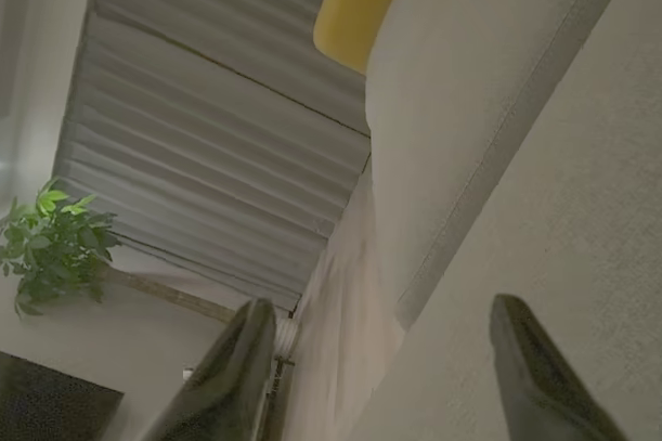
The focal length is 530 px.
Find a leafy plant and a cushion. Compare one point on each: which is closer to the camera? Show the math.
Leafy plant: pixel (57, 237), depth ≈ 330.8 cm
Cushion: pixel (491, 18), depth ≈ 70.6 cm
Comparison: 70.6 < 330.8
Answer: cushion
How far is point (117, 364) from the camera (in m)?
3.238
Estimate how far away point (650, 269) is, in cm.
22.1
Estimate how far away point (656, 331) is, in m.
0.206
